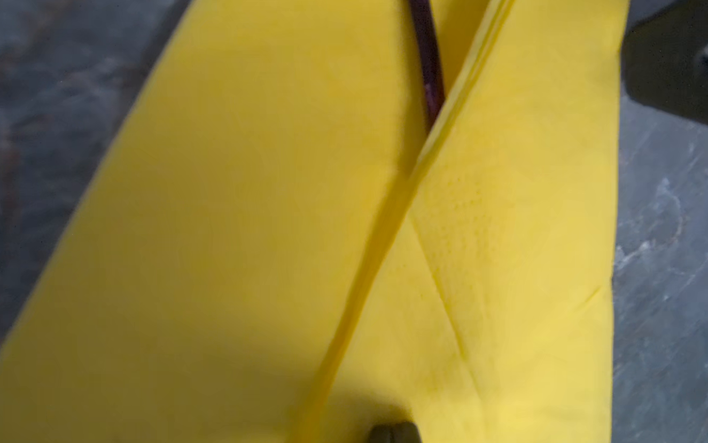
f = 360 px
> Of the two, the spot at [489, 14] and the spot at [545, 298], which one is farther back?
The spot at [545, 298].
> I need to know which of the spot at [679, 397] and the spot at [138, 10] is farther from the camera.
The spot at [679, 397].
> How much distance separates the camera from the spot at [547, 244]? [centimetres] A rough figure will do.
About 9 centimetres.
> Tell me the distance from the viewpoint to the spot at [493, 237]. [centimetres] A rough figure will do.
About 8 centimetres.
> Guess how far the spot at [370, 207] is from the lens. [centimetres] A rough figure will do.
About 7 centimetres.
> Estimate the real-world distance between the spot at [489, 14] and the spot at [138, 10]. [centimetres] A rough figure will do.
About 6 centimetres.
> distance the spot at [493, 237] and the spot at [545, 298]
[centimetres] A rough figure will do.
About 3 centimetres.
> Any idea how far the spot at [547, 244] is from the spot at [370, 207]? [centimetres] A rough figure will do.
About 5 centimetres.
